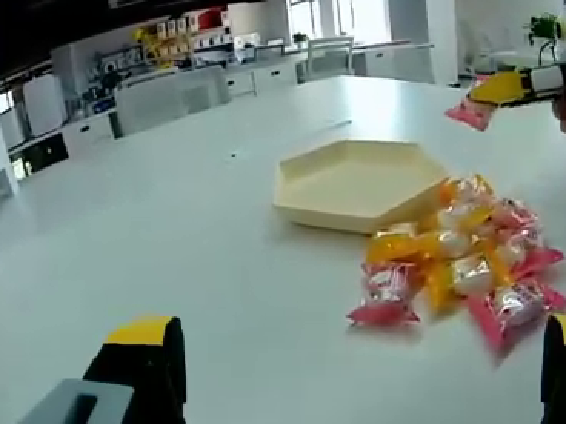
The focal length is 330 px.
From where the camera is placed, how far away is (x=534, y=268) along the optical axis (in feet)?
0.64

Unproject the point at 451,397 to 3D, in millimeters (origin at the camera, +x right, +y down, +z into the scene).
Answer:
(90, 117, 153)

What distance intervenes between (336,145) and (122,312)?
36.2 cm

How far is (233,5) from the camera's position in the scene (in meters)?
5.80

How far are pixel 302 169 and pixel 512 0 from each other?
4.78m

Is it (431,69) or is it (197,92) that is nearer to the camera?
(197,92)

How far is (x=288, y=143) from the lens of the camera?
0.62 m

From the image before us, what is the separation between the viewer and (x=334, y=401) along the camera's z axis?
6.93 inches

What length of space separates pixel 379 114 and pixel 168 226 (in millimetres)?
518

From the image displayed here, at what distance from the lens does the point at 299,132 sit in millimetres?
667

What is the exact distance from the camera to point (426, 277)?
0.23 metres

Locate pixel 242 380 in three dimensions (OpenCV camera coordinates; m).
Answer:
(-0.034, 0.117, 0.205)

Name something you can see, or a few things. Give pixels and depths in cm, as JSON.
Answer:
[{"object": "shallow cream hexagonal bowl", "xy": [357, 180], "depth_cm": 41.3}, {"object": "white table", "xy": [231, 295], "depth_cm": 28.3}, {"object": "pink marshmallow", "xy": [469, 112], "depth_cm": 27.0}]

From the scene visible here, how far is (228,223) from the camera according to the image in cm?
39.4

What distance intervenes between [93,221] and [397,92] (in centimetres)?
83.4

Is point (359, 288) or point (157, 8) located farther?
point (157, 8)

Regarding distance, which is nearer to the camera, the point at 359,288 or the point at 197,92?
the point at 359,288

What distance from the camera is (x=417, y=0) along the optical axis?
3147mm
